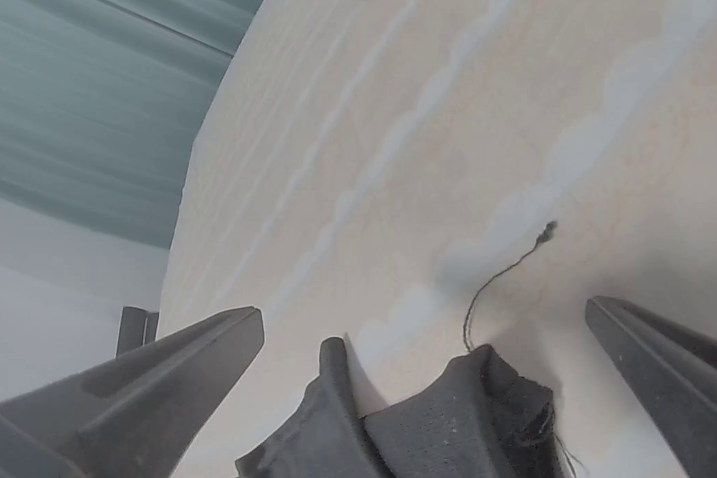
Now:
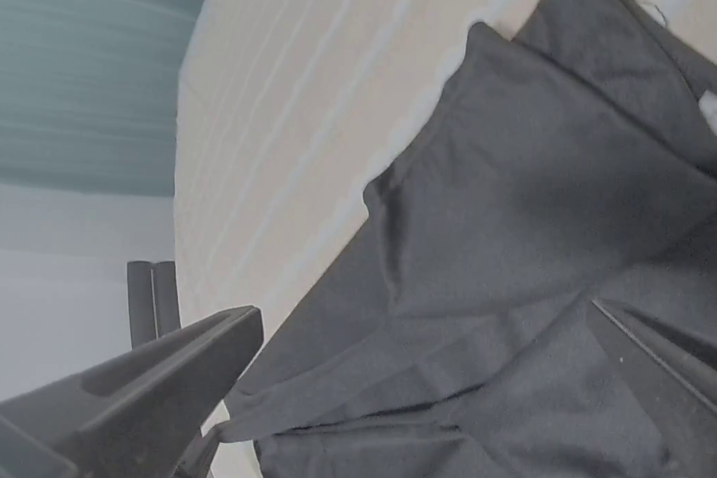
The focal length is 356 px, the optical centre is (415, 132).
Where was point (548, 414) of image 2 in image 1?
out of view
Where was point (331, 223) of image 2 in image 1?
[248, 432]
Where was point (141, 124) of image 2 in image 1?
[155, 177]
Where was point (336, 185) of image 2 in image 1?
[254, 400]
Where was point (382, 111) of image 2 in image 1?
[291, 362]
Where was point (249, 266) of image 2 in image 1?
hidden
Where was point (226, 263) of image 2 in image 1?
hidden
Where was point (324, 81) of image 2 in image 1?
[260, 273]
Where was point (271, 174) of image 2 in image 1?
hidden
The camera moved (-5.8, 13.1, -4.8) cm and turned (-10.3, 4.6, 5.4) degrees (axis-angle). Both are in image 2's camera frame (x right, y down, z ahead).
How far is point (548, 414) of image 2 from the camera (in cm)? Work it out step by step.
In image 1: out of view, so can't triangulate
Estimated depth ≈ 12.2 cm
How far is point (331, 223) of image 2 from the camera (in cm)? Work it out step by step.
In image 1: (248, 432)
Lens distortion: too large to triangulate
Estimated depth ≈ 29.0 cm
